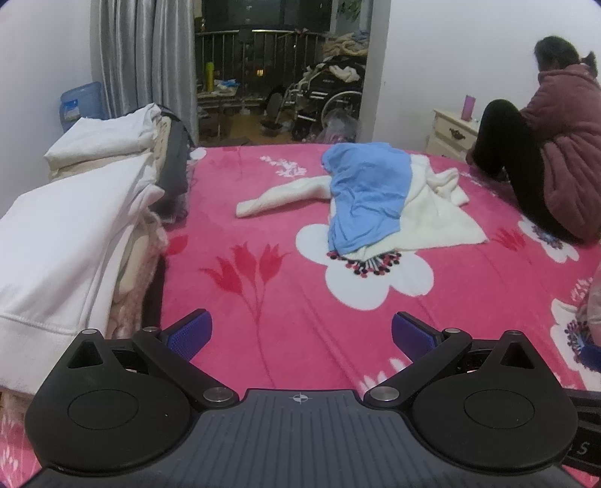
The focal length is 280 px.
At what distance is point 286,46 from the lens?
2624 millimetres

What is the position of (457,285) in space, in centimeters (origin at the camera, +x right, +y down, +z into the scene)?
(26.0, 6.2, 42.5)

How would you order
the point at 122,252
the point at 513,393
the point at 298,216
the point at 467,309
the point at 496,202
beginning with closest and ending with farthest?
the point at 513,393 → the point at 122,252 → the point at 467,309 → the point at 298,216 → the point at 496,202

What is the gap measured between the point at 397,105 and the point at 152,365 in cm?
208.5

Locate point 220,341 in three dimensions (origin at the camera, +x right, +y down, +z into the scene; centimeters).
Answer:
(-10.4, 11.4, 32.0)

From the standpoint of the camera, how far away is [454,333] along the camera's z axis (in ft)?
0.292

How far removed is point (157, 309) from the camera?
0.342 metres

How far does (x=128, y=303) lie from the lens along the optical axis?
0.897 ft

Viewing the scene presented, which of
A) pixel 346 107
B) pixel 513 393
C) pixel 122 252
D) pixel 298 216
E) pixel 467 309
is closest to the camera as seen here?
pixel 513 393

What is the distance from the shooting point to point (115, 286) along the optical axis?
0.800 ft

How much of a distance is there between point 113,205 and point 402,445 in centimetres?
33.8

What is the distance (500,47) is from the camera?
3.987ft

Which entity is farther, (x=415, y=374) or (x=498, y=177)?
(x=498, y=177)

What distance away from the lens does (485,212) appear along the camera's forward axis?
64.6 centimetres

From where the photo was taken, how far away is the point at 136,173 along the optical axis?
0.309 meters

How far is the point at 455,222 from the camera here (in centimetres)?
55.0

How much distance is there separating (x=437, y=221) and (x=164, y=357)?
0.577 meters

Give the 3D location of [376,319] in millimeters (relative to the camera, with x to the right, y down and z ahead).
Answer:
(96, 96, 362)

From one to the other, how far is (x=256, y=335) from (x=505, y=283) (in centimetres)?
45.8

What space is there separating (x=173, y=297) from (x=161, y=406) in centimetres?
34.8

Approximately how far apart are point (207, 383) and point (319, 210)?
0.516m

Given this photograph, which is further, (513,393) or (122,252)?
(122,252)

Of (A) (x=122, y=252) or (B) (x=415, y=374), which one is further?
(A) (x=122, y=252)
